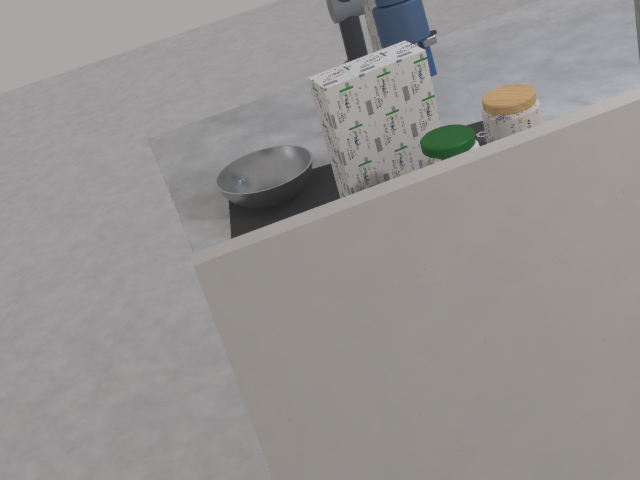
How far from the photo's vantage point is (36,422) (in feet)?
8.61

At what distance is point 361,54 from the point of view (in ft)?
6.01

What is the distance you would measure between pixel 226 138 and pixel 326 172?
0.31 metres

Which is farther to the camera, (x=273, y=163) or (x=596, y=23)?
(x=596, y=23)

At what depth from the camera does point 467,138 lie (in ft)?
3.90

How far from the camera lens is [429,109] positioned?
1.33 meters

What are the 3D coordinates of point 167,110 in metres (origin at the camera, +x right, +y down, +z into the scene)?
(-0.733, -0.622, 4.585)

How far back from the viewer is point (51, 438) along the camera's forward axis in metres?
2.54

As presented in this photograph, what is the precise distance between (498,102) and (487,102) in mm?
17

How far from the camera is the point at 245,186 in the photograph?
1.54 meters

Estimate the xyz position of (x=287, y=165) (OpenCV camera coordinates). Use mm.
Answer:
(-53, -121, 1548)

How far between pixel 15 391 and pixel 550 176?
2334mm

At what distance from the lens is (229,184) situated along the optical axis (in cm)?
152.6

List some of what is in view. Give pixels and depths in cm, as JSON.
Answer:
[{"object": "bowl", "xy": [265, 176], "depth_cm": 155.5}]

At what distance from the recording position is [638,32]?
4.486 feet

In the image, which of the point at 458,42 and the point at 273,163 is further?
the point at 458,42

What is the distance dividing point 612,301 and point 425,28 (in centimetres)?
71.9

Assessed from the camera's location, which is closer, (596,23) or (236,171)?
(236,171)
